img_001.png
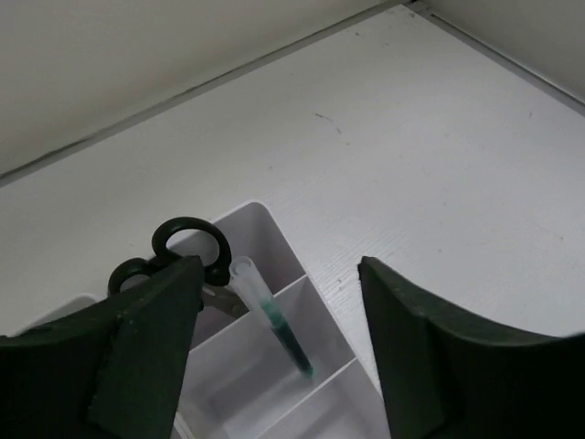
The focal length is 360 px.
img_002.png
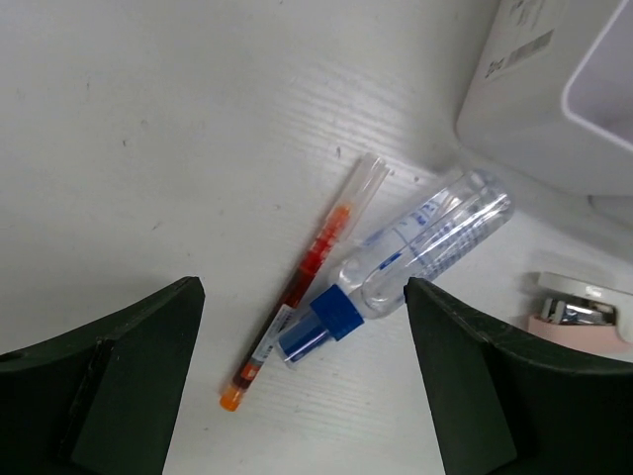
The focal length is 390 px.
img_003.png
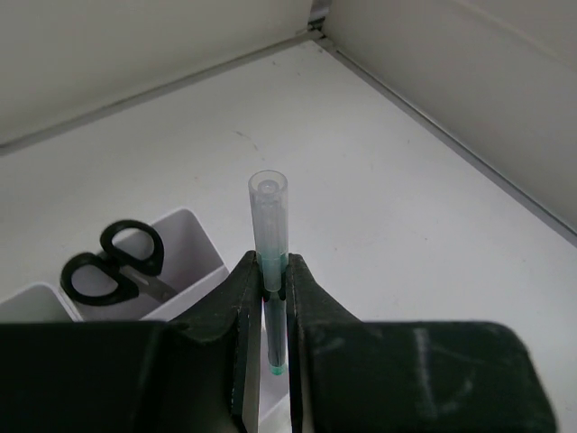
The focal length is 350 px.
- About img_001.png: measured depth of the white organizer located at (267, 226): 20.9 cm.
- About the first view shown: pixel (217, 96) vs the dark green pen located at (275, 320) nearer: The dark green pen located at (275, 320).
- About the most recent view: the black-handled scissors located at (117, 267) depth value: 23.0 cm.
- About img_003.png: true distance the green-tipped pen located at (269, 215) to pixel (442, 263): 38.7 cm.
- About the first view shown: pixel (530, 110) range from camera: 43.7 cm.
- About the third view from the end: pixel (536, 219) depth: 35.6 cm.
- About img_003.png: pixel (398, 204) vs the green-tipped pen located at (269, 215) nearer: The green-tipped pen located at (269, 215).
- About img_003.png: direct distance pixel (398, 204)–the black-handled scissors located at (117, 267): 35.6 cm.
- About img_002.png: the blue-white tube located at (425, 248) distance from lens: 18.8 cm.
